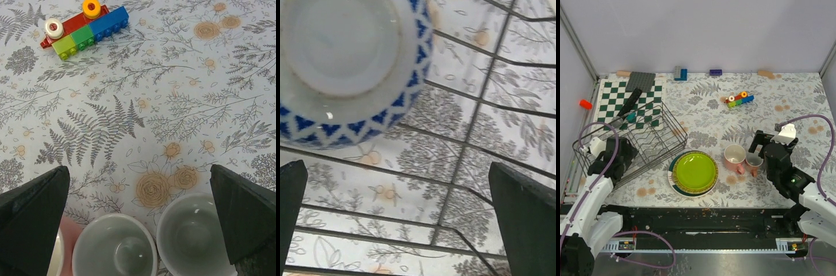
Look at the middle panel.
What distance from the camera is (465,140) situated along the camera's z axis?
0.242 meters

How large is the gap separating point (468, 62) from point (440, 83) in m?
0.027

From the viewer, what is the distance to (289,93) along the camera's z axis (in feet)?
0.396

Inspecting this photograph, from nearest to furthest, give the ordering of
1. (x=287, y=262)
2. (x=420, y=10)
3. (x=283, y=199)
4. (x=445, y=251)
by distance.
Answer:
(x=283, y=199), (x=420, y=10), (x=287, y=262), (x=445, y=251)

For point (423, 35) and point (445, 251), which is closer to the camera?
point (423, 35)

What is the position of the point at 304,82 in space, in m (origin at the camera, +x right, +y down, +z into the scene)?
(-0.043, -0.021, 0.115)

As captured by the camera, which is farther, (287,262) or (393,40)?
(287,262)

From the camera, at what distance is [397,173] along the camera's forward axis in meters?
0.226

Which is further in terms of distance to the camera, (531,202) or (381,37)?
(381,37)

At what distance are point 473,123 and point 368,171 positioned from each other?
0.086 metres

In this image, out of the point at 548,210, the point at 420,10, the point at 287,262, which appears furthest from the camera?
the point at 287,262

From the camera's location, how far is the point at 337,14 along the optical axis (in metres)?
0.116

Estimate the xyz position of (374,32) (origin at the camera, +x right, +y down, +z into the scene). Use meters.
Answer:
(-0.017, -0.042, 0.123)

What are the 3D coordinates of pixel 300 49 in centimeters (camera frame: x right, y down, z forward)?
(-4.3, -3.2, 11.3)

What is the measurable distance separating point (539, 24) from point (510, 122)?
0.078 metres

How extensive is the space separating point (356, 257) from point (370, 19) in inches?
6.75

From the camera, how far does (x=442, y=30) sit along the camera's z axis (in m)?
0.216

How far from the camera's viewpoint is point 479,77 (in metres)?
0.235

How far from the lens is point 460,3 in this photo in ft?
0.713

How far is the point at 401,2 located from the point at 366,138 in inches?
2.46

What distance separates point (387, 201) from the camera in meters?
0.227

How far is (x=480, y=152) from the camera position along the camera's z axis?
24.9cm

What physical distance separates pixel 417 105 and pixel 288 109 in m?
0.109
